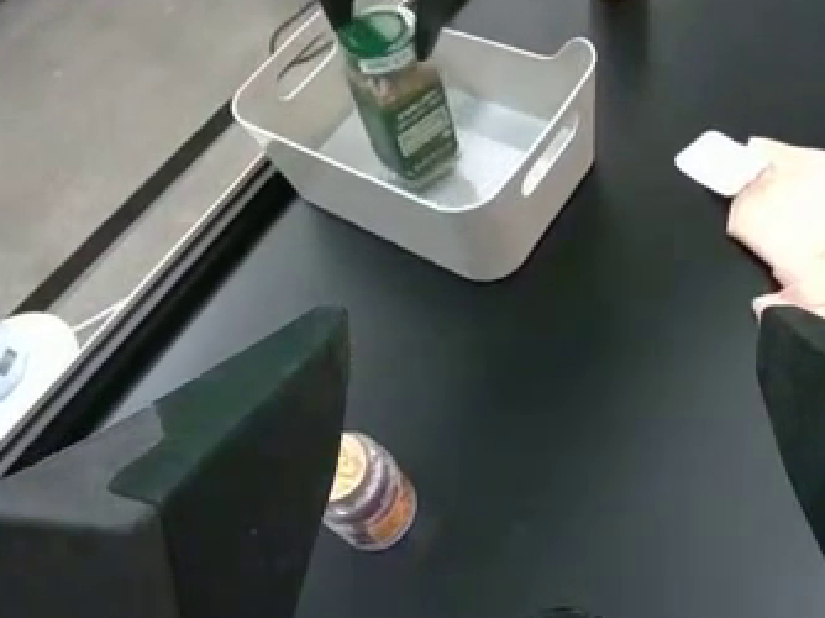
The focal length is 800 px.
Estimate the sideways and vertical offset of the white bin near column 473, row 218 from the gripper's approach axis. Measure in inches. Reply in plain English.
The sideways and vertical offset from the gripper's axis to the white bin near column 473, row 218 is 0.7 inches to the left and 3.7 inches down.
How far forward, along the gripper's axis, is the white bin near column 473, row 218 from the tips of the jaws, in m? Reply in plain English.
The approach-axis offset between the TCP and the white bin near column 473, row 218 is 0.284 meters.
